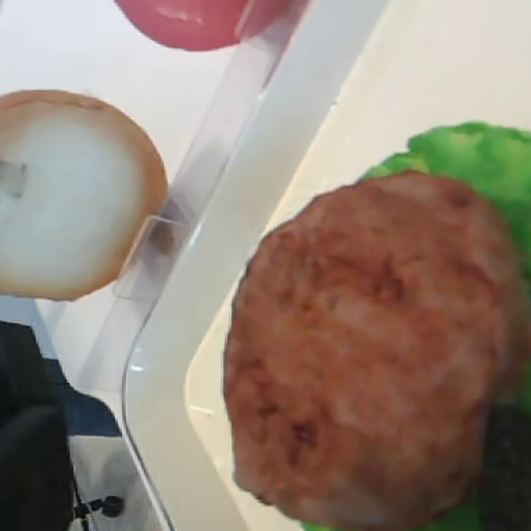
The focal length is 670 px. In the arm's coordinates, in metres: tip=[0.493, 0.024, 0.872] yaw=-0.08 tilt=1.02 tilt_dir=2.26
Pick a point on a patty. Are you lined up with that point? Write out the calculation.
Patty: pixel (377, 348)
Going straight down, the gripper lands at: (350, 456)
Offset right in the picture ≈ 0.007 m
Offset up in the picture ≈ 0.021 m
Picture right, in the arm's axes = (cos(yaw), sin(yaw)) = (cos(-0.08), sin(-0.08)) = (0.997, -0.080)
Picture up, in the arm's axes = (-sin(yaw), cos(yaw)) = (0.080, 0.997)
Move = offset right · picture right + offset up · picture up = 0.007 · (0.997, -0.080) + 0.021 · (0.080, 0.997) = (0.009, 0.020) m
Target = tip + move = (0.493, 0.024) + (0.009, 0.020) = (0.502, 0.044) m
Length of the move = √(0.009² + 0.020²) = 0.022 m
Lined up (within 0.02 m)? 0.022 ≥ 0.02, so no
